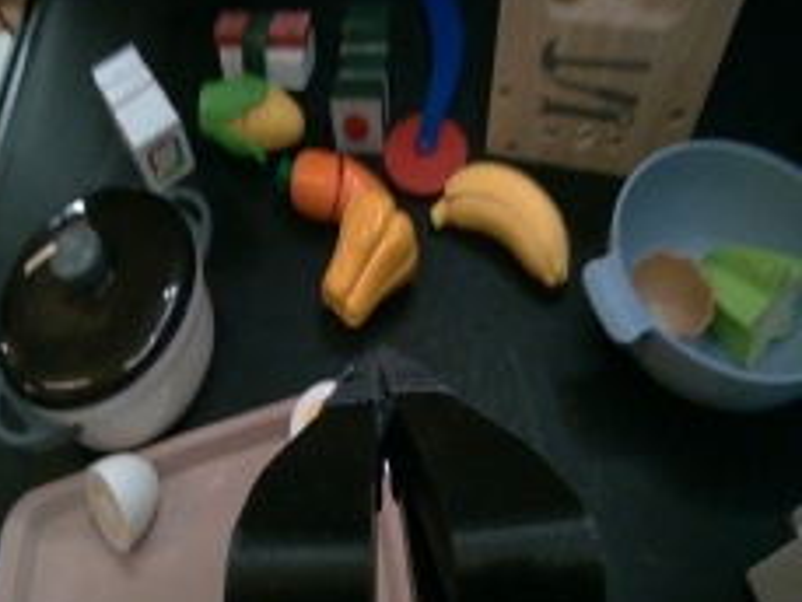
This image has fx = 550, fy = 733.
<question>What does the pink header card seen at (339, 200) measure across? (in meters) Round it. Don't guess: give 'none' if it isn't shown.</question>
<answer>none</answer>
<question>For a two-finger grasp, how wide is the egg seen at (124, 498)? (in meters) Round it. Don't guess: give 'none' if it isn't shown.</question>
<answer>0.04</answer>
